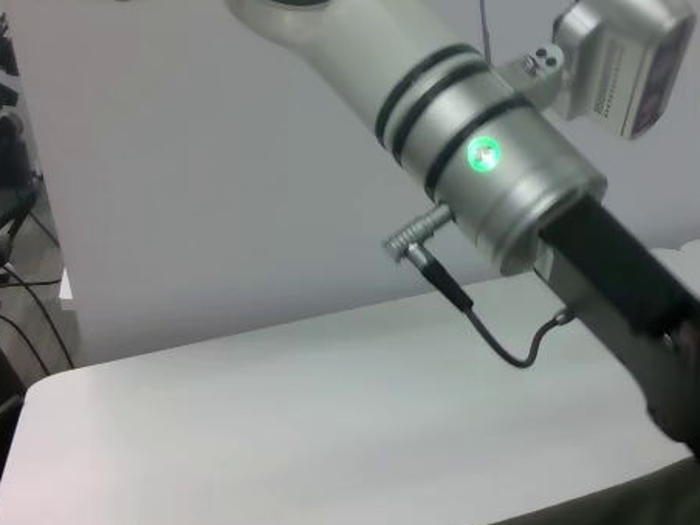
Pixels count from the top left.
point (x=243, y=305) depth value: 879 mm
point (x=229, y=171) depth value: 837 mm
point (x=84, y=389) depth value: 779 mm
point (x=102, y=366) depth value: 824 mm
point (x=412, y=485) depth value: 559 mm
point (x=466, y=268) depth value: 906 mm
